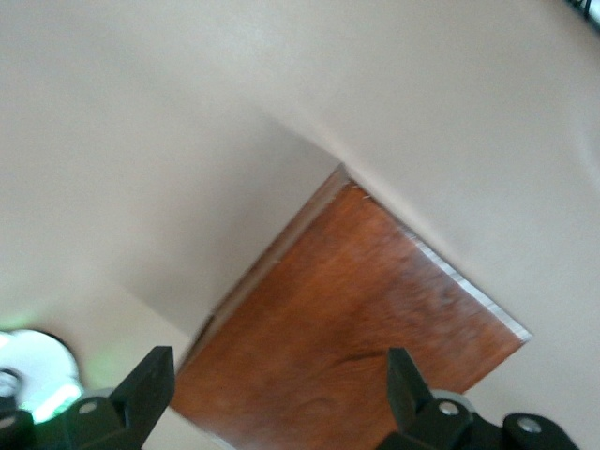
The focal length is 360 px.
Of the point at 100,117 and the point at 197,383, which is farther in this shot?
the point at 100,117

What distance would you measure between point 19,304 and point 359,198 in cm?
66.6

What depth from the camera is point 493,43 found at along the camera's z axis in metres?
0.503

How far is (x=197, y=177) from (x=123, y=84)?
0.176m

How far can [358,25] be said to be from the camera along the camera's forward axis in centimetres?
50.8

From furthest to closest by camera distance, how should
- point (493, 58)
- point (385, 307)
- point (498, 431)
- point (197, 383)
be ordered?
point (493, 58)
point (197, 383)
point (385, 307)
point (498, 431)

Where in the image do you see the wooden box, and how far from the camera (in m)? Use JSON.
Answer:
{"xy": [375, 328], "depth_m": 0.390}

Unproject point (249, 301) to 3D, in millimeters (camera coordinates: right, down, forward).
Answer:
(-57, 78, 390)

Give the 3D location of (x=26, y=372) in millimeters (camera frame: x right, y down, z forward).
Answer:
(-461, 240, 601)

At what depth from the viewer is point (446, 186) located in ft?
1.821

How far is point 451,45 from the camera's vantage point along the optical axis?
0.507 m

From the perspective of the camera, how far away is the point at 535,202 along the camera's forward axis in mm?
554

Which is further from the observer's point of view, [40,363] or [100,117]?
[40,363]

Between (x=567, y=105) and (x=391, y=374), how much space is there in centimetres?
55.8

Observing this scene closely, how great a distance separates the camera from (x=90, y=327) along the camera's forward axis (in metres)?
0.658

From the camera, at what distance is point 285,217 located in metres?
0.583

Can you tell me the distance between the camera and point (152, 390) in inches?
5.22

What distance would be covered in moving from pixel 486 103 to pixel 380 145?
0.529 feet
